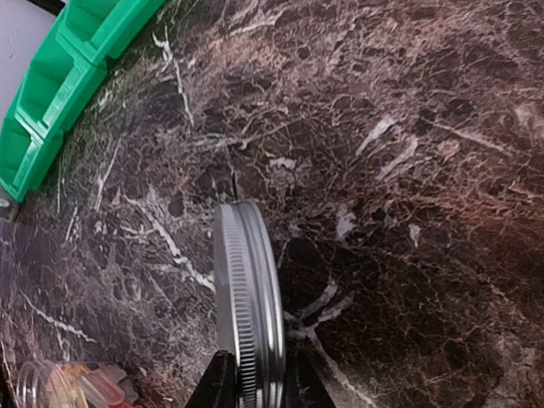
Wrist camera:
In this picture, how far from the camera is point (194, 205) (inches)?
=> 7.9 in from the camera.
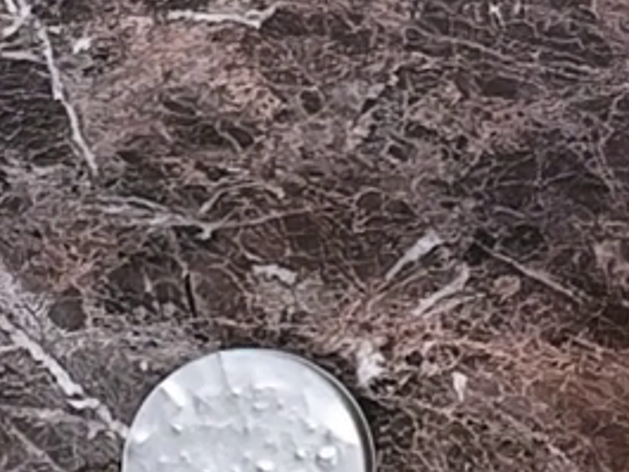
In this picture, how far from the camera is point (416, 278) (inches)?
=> 10.8 in from the camera.
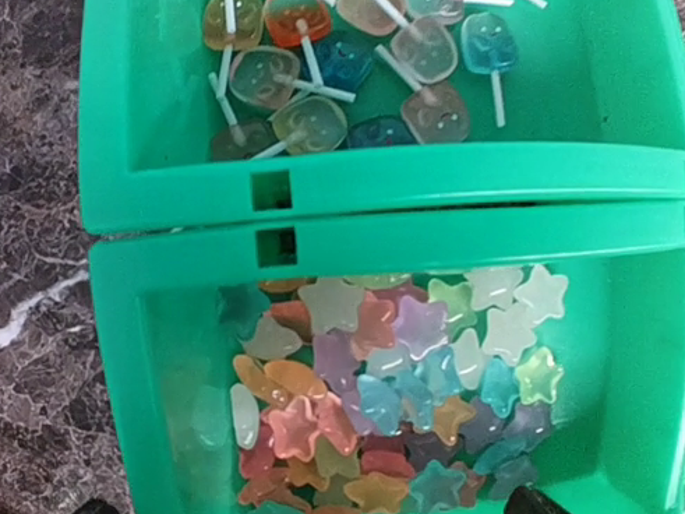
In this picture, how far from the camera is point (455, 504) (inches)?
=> 6.3 in from the camera.
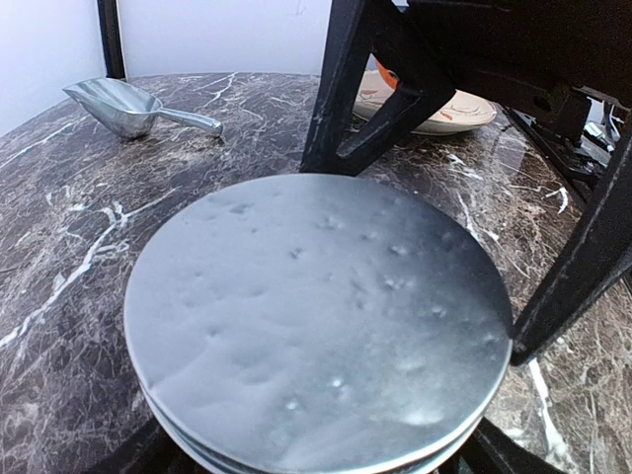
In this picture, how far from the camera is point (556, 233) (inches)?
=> 7.5 in from the camera.
